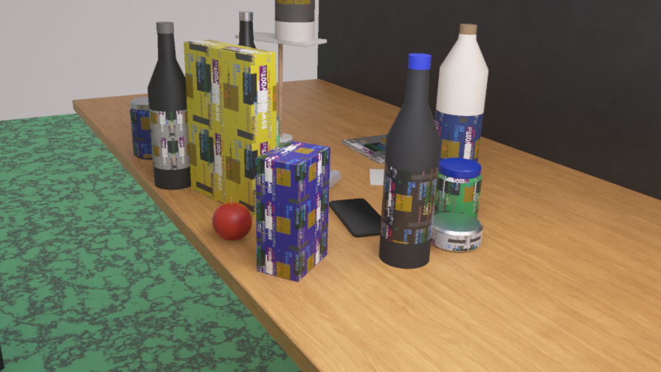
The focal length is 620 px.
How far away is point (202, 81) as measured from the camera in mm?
1065

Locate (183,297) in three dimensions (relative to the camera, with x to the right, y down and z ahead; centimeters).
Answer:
(-60.7, 46.1, 256.8)

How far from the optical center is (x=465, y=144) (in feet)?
3.776

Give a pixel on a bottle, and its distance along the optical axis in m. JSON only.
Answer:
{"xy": [169, 115], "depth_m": 1.118}

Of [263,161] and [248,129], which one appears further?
[248,129]

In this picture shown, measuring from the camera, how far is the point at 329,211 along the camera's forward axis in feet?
3.588

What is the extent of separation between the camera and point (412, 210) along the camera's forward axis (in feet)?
2.855

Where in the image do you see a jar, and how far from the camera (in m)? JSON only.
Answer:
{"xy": [458, 187], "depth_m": 1.023}

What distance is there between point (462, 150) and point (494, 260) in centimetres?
28.3

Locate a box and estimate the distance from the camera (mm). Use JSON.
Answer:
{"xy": [292, 209], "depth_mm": 822}

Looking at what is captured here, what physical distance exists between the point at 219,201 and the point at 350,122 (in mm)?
633

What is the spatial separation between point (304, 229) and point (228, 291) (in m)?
1.868

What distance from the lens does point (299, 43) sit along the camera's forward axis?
1.339 metres

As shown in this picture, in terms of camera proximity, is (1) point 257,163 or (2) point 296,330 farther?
(1) point 257,163

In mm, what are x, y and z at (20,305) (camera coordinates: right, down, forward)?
(-1235, 474, 2480)

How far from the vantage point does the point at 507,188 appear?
122.8 centimetres

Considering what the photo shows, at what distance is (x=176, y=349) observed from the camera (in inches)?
88.09

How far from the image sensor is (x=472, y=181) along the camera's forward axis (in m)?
1.024

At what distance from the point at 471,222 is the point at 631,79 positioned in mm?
499

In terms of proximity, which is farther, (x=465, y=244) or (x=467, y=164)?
(x=467, y=164)
